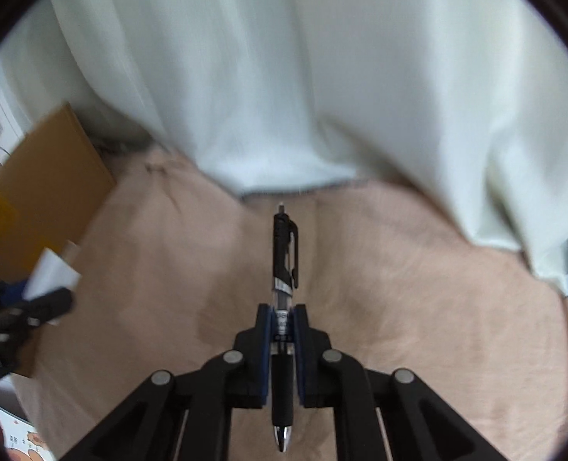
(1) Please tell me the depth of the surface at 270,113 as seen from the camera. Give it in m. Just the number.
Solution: 0.221
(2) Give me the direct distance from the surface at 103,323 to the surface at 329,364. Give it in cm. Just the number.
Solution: 21.0
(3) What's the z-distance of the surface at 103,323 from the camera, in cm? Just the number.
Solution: 16.2
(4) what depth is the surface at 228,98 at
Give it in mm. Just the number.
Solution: 207
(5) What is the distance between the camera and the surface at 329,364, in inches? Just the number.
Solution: 2.7
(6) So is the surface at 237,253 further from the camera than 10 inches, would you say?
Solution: nope
